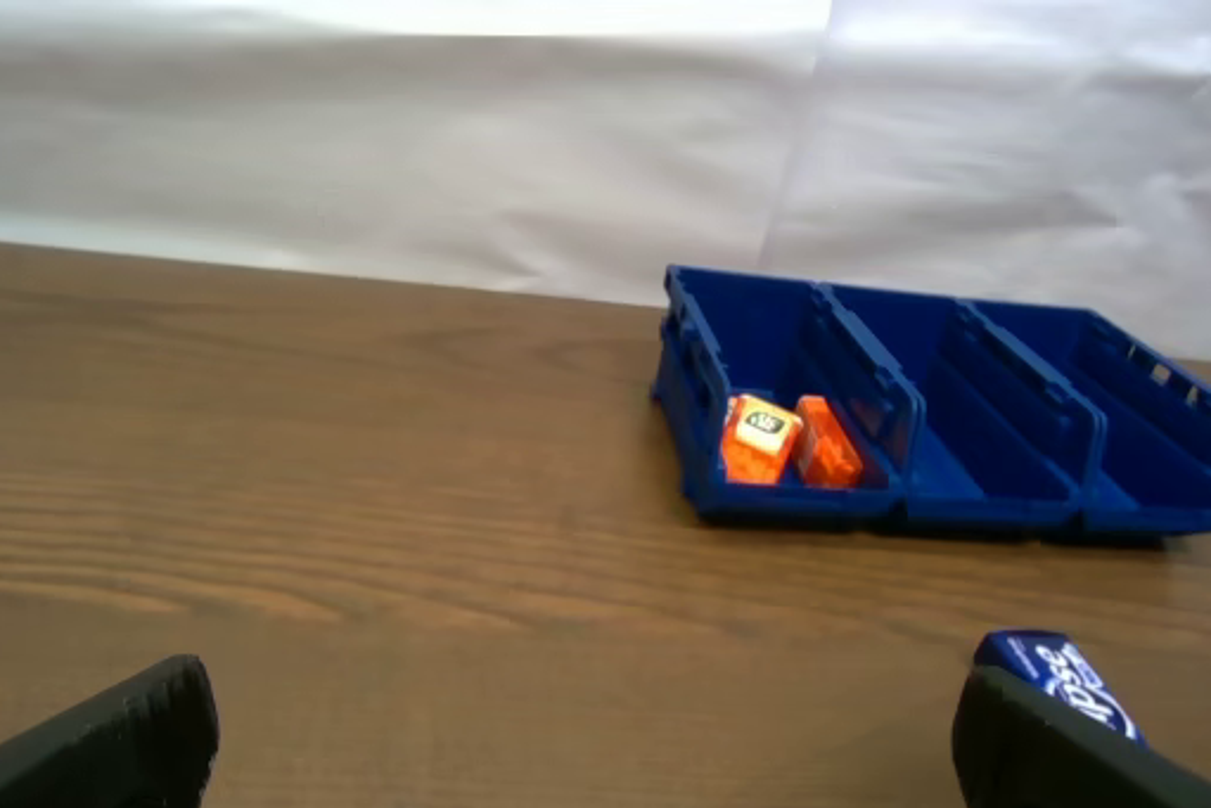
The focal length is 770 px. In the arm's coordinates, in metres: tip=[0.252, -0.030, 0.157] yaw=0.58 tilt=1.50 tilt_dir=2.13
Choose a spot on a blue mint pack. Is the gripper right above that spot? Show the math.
Blue mint pack: pixel (1048, 669)
Going straight down, the gripper lands: below the picture
Offset right in the picture ≈ 0.205 m
Offset up in the picture ≈ 0.159 m
Picture right, in the arm's axes = (cos(yaw), sin(yaw)) = (cos(0.58), sin(0.58)) = (0.836, 0.548)
Picture up, in the arm's axes = (-sin(yaw), cos(yaw)) = (-0.548, 0.836)
Move = offset right × picture right + offset up × picture up = 0.205 × (0.836, 0.548) + 0.159 × (-0.548, 0.836) = (0.084, 0.245) m
Goal = tip + move = (0.252, -0.030) + (0.084, 0.245) = (0.336, 0.215) m
Length of the move = √(0.084² + 0.245²) = 0.259 m
Lined up (within 0.02 m)? 0.259 ≥ 0.02, so no
